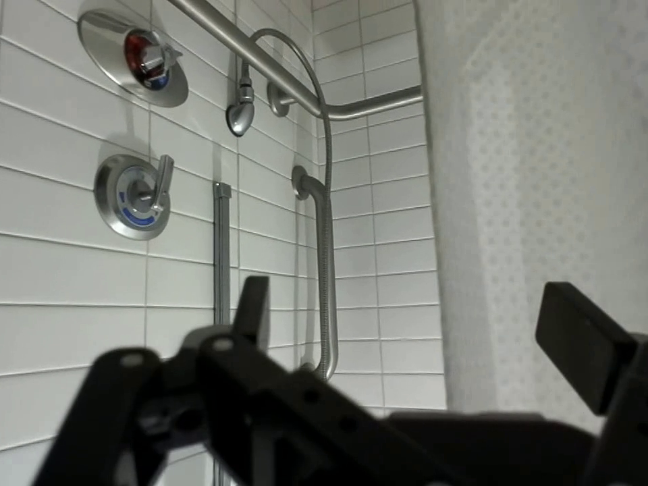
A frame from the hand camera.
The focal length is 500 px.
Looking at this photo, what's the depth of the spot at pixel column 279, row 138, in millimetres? 1104 mm.
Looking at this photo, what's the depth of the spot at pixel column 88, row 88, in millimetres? 657 mm.
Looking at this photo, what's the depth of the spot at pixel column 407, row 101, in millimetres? 1115 mm.
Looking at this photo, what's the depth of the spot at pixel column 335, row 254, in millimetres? 1180 mm.
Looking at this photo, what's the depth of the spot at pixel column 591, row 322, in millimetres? 132 mm.
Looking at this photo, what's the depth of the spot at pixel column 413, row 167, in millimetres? 1136 mm.
